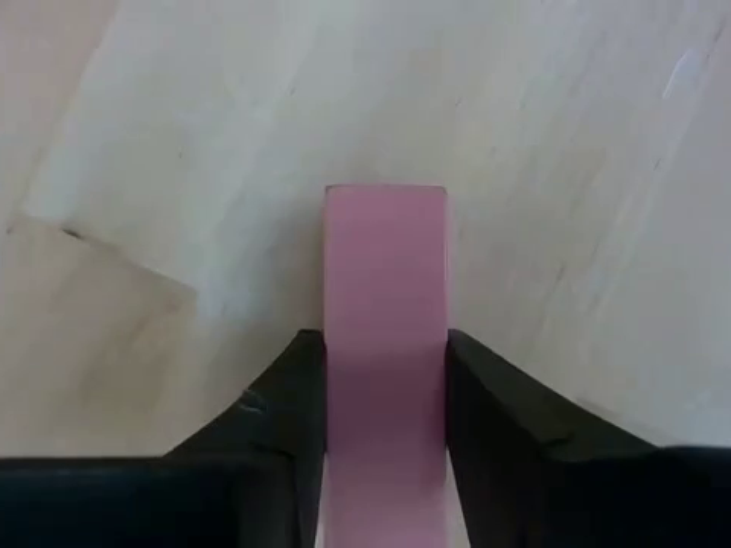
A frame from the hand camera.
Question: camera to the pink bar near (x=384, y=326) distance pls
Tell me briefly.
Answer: The distance from the camera to the pink bar near (x=384, y=326) is 9.3 cm.

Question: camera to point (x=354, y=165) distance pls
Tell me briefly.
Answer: The distance from the camera to point (x=354, y=165) is 10.5 cm.

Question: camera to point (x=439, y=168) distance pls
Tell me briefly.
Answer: The distance from the camera to point (x=439, y=168) is 10.7 cm.

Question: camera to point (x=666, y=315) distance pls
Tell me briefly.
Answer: The distance from the camera to point (x=666, y=315) is 11.3 cm.

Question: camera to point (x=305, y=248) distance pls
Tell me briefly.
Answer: The distance from the camera to point (x=305, y=248) is 10.4 cm.

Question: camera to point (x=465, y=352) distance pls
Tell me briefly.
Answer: The distance from the camera to point (x=465, y=352) is 9.2 cm.

